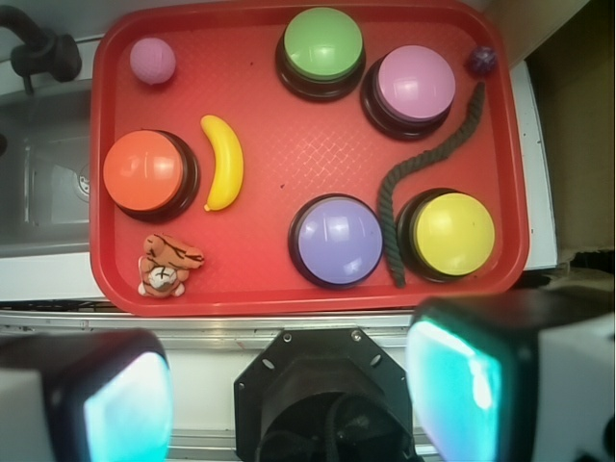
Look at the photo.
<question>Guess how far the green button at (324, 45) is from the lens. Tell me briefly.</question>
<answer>The camera is 11.0in from the green button at (324, 45).</answer>
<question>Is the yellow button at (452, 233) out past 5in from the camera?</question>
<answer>Yes</answer>
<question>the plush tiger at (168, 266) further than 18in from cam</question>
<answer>No</answer>
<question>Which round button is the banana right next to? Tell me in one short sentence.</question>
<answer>The banana is next to the orange button.</answer>
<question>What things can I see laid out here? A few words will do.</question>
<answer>Red tray, five round buttons, banana, rope, two small balls, striped animal figure</answer>
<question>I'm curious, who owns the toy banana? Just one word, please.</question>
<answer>Unknown</answer>
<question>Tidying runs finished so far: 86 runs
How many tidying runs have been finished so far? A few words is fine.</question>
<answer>86 runs</answer>
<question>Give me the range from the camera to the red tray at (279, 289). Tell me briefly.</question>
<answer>It's roughly 11.5in from the lens.</answer>
